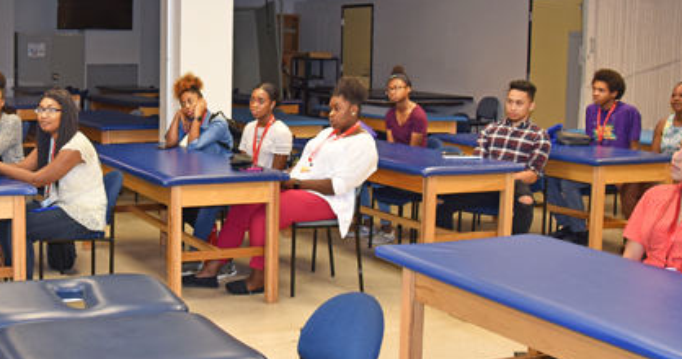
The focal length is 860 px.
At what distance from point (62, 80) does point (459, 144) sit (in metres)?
8.42

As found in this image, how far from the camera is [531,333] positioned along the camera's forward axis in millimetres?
2174

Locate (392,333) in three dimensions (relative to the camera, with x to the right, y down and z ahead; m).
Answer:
(0.24, 0.73, 4.08)

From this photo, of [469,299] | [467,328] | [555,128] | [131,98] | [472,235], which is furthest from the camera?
[131,98]

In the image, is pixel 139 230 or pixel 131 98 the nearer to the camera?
pixel 139 230

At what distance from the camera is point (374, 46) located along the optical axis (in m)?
13.3

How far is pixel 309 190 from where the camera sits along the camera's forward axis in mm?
4589

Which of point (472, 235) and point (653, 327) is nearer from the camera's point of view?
point (653, 327)

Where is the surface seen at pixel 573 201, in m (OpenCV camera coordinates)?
(1.55, 0.15, 5.86)

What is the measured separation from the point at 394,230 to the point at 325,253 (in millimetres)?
879

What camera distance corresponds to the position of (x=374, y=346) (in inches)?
77.1

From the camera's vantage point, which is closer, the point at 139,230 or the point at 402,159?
the point at 402,159

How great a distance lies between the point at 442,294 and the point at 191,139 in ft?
10.7

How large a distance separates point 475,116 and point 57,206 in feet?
25.5

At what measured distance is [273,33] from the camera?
866cm

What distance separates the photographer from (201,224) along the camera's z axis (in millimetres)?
5062

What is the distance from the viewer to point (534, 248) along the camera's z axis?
272cm

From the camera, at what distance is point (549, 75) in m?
10.4

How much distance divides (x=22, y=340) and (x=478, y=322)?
1.17m

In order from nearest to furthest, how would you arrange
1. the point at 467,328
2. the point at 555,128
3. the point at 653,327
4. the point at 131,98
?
the point at 653,327
the point at 467,328
the point at 555,128
the point at 131,98

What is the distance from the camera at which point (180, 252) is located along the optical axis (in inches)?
169

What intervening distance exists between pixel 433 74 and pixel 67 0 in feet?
16.8

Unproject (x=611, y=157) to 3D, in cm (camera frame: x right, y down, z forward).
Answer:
(161, -13, 525)
